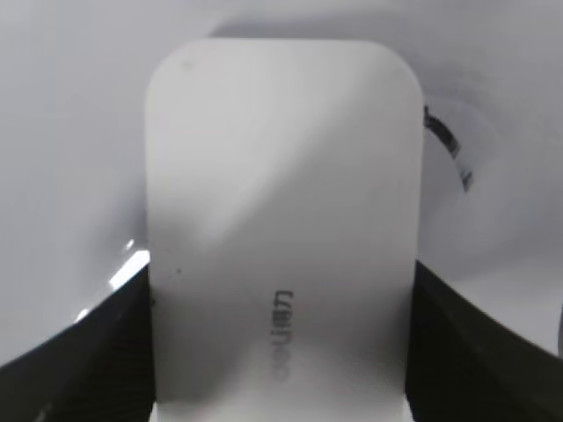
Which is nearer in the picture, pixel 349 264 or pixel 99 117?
pixel 349 264

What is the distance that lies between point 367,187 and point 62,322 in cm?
11.6

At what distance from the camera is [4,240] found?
14.3 centimetres

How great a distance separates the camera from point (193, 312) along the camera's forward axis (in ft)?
0.322

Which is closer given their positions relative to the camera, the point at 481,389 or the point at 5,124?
the point at 481,389

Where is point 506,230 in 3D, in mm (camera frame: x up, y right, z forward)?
(-12, 73, 143)

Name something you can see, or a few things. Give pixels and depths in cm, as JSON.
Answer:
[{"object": "eraser", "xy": [281, 176], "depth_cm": 9.6}]

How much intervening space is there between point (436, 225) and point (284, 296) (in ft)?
0.220

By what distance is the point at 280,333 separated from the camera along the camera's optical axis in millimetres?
99

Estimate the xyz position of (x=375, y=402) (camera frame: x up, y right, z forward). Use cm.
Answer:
(-4.9, 2.2, 10.3)

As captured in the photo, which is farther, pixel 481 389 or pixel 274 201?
pixel 274 201

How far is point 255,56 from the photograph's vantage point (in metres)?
0.092

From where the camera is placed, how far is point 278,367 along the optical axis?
10.1 cm

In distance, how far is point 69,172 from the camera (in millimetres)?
137

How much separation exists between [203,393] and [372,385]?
4.0cm

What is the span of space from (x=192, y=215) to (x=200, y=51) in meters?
0.036

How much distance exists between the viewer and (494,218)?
0.142 meters

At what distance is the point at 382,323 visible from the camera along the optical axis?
0.099 metres
